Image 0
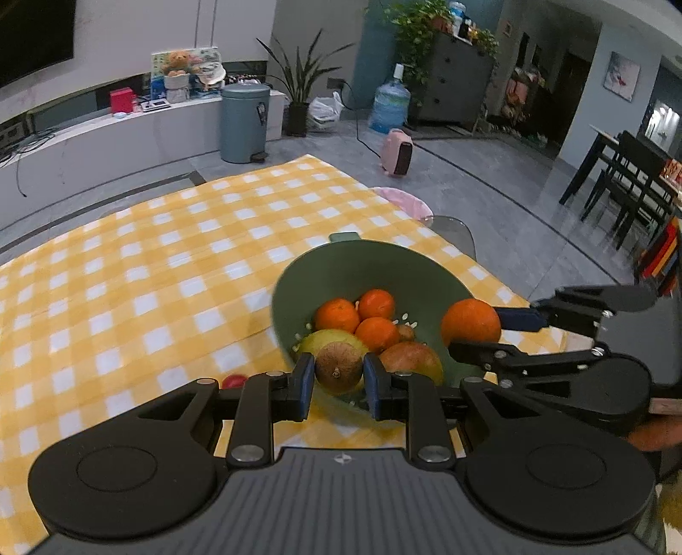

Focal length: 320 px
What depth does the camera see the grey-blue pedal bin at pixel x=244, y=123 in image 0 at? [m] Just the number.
1.39
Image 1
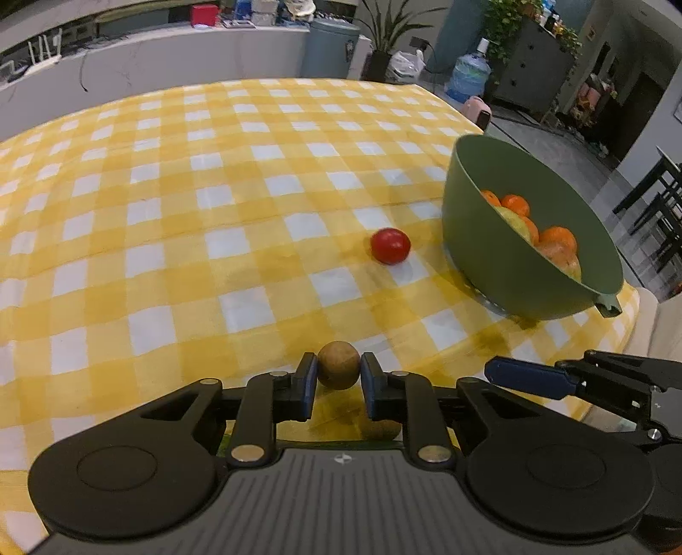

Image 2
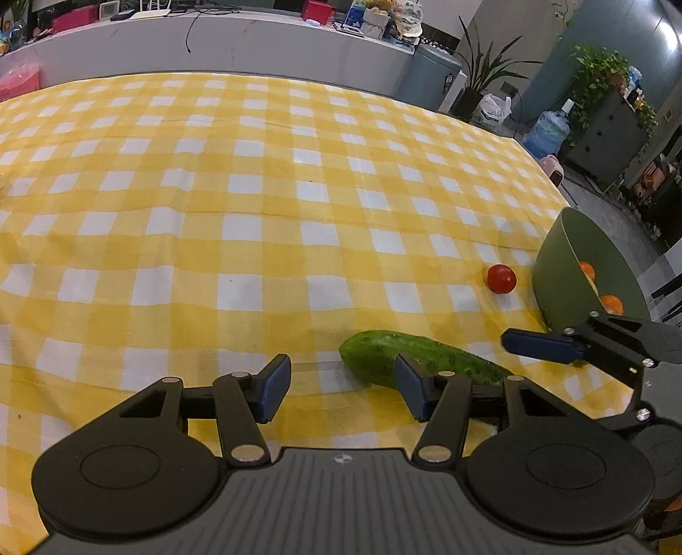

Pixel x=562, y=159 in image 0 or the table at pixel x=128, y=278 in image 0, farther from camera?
pixel x=562, y=159 in image 0
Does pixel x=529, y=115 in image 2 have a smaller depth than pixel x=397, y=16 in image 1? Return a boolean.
false
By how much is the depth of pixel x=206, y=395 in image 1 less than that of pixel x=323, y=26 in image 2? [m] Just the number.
1.15
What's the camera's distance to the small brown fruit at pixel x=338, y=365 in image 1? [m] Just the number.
0.14
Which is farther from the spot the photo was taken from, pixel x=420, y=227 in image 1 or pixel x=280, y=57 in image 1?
pixel x=280, y=57 in image 1
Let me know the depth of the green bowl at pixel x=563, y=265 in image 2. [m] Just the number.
0.25
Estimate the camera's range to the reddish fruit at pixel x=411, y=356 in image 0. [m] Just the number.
0.27
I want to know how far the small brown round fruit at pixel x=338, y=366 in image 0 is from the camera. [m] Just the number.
0.14
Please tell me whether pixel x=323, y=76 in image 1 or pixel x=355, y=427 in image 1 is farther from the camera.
pixel x=323, y=76 in image 1
